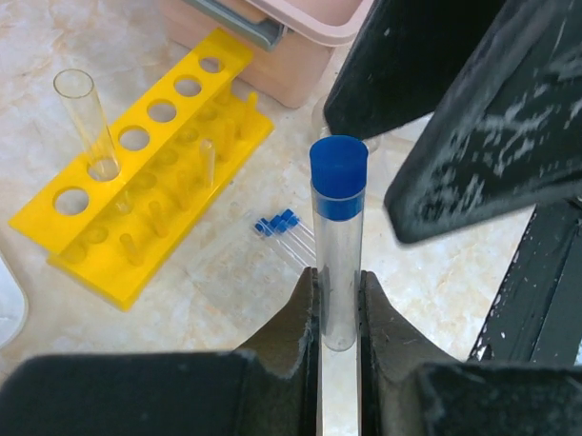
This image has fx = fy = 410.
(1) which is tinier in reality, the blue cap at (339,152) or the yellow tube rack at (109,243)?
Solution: The blue cap
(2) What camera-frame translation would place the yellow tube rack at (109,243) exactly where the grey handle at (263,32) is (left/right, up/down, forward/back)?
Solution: 13.5 cm right / 17.3 cm up / 1.4 cm back
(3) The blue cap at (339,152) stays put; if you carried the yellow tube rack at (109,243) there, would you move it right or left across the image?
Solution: Right
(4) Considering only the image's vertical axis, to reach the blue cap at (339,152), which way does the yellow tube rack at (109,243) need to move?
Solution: Up
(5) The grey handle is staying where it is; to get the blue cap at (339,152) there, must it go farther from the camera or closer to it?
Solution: Farther
